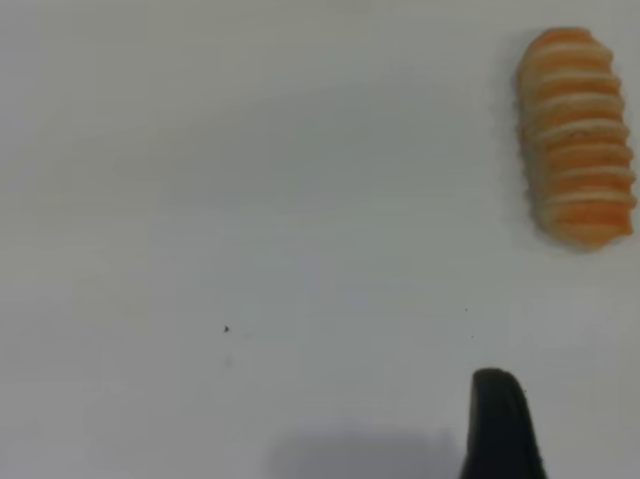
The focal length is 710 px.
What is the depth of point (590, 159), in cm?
44.3
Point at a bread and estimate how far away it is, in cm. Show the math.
Location: (573, 131)
Opposite edges: (558, 28), (593, 248)
Size in pixels = √((593 - 558)² + (248 - 28)²) = 223 px
Real size ≈ 15.1 cm
Depth = focal length · real size / size in pixels = 710 · 15.1 / 223 = 48.1 cm
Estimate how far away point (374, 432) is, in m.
0.440
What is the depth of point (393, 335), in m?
0.456
